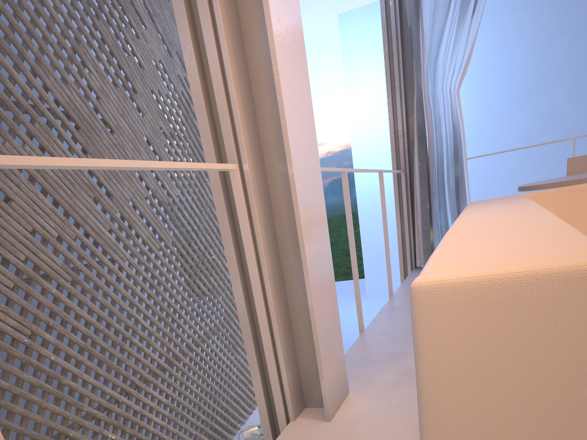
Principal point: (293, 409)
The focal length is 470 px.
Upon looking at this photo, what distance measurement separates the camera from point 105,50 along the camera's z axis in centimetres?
279

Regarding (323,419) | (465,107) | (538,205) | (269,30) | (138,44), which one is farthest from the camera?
(465,107)

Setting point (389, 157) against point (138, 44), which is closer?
point (138, 44)

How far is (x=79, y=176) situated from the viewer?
2.53 metres

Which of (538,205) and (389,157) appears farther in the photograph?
(389,157)

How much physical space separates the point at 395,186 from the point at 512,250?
234 cm

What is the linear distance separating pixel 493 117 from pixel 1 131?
291 inches

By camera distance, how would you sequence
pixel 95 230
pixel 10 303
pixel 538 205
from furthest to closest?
pixel 95 230, pixel 10 303, pixel 538 205

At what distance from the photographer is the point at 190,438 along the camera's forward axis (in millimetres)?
3527

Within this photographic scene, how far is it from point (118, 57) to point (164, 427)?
91.7 inches

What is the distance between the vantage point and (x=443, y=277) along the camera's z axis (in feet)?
0.95

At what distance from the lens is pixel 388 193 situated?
810 cm

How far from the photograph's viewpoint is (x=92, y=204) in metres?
2.62

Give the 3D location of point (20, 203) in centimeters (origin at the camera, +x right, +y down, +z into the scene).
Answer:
(-125, -94, 216)

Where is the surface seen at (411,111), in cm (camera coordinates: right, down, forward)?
(58, -146, 230)

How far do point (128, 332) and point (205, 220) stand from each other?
1712 mm

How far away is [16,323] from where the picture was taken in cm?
210

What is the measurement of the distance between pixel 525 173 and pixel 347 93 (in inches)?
123

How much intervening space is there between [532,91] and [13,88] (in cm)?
741

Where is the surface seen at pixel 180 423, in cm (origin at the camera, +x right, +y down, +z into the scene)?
(-82, 10, 340)

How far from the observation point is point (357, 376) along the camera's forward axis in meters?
1.16

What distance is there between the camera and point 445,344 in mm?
301
